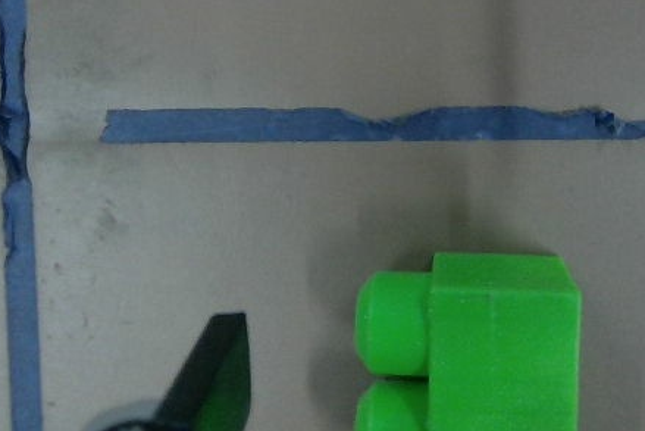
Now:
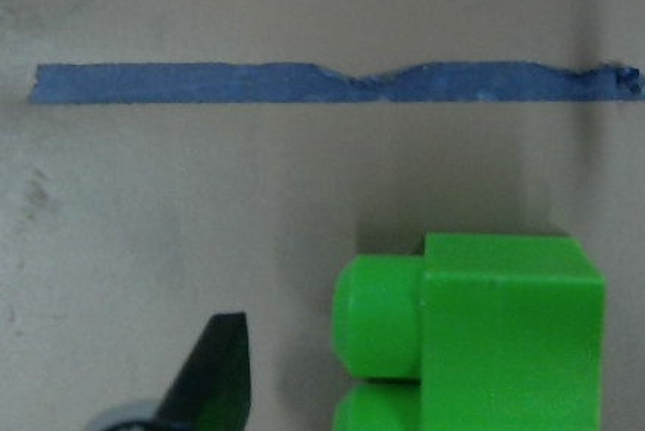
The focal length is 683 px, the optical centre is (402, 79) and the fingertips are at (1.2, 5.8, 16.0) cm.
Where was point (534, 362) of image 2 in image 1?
[523, 364]
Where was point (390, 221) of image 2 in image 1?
[404, 242]
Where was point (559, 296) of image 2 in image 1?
[543, 308]
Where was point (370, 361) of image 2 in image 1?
[387, 361]
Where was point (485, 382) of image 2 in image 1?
[481, 380]
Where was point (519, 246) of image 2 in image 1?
[512, 264]
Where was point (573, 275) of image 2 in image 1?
[559, 290]
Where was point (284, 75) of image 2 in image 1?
[313, 118]
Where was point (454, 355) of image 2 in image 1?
[456, 356]
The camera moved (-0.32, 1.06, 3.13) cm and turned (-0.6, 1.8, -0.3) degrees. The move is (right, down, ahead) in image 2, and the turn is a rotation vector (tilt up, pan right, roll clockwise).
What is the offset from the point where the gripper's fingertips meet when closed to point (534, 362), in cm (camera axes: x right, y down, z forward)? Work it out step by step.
Same point in image 1: (523, 364)
Lens distortion: small
With the camera's turn undone = (523, 364) rotated by (0.6, -1.8, 0.3) degrees = (499, 355)
Shift in x = 499 - 534 = -35 px
Pixels from centre = 499 - 402 = 97 px
Depth = (focal length · move right - pixels from centre · move ahead) / shift = (683 · (-0.32) - 97 · 3.13) / (-35) = (-218.56 - 303.61) / (-35) = -522.17 / (-35) = 14.9 cm
Right of the camera = (x - centre x) · depth / focal length = (534 - 402) · 14.9 / 683 = 2.9 cm
Down from the camera = (y - centre y) · depth / focal length = (362 - 79) · 14.9 / 683 = 6.2 cm
Offset = (right, down, depth) - fingertips = (2.9, 6.2, 14.9) - (1.2, 5.8, 16.0) = (1.7, 0.4, -1.1) cm
Between the fingers? yes
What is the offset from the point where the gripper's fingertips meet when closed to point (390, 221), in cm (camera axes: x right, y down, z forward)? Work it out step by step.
Same point in image 1: (404, 242)
Lens distortion: small
With the camera's turn undone = (404, 242) rotated by (0.6, -1.8, 0.3) degrees = (382, 234)
Shift in y = 234 - 221 = 13 px
Pixels from centre = 234 - 79 = 155 px
Depth = (focal length · move down - pixels from centre · move ahead) / shift = (683 · 1.06 - 155 · 3.13) / 13 = (723.98 - 485.15) / 13 = 238.83 / 13 = 18.4 cm
Right of the camera = (x - centre x) · depth / focal length = (390 - 402) · 18.4 / 683 = -0.3 cm
Down from the camera = (y - centre y) · depth / focal length = (221 - 79) · 18.4 / 683 = 3.8 cm
Offset = (right, down, depth) - fingertips = (-0.3, 3.8, 18.4) - (1.2, 5.8, 16.0) = (-1.5, -2.0, 2.4) cm
Between the fingers? no
